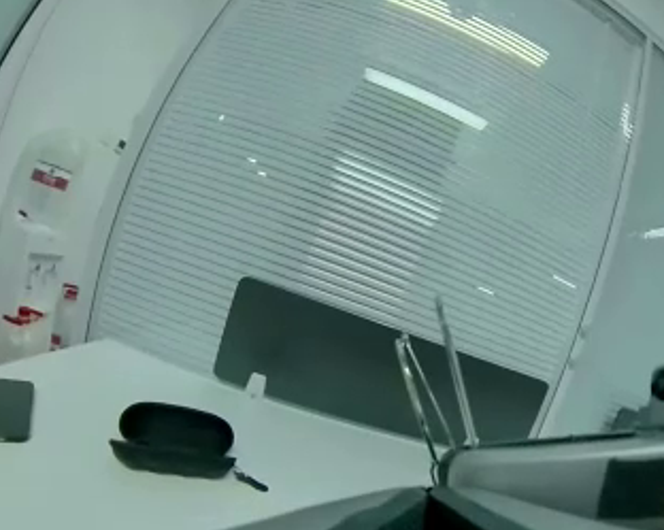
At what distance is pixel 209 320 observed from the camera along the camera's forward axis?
2.401 ft

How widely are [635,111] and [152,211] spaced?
1.42 metres

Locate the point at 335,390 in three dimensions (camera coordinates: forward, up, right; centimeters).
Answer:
(67.0, -27.0, -0.1)

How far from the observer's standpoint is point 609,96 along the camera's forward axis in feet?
2.45

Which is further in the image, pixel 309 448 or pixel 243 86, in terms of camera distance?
pixel 243 86

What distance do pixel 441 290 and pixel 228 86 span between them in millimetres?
717

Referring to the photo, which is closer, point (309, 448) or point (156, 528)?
point (156, 528)

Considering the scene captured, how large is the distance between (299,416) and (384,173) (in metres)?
0.57

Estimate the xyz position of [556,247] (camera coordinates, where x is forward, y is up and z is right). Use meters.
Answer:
(0.702, 0.067, 0.567)

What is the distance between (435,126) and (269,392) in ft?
2.40

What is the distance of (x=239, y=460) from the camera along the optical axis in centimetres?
43.4

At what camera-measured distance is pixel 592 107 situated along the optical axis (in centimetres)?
74.3

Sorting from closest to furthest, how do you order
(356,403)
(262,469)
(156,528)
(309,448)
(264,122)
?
1. (156,528)
2. (262,469)
3. (309,448)
4. (356,403)
5. (264,122)

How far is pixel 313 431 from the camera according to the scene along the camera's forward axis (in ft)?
1.97

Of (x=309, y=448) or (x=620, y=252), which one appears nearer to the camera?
(x=309, y=448)

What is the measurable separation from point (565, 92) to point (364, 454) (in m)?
1.10

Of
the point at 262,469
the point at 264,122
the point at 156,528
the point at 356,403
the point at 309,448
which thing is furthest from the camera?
the point at 264,122

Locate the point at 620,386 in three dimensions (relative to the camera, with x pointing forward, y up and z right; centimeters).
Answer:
(64.6, -33.0, 83.5)

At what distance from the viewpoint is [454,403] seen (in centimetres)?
65.2

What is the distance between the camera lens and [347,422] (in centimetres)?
66.6

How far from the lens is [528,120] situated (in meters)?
0.74

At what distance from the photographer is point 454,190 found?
2.397 feet

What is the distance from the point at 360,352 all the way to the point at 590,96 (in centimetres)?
100.8
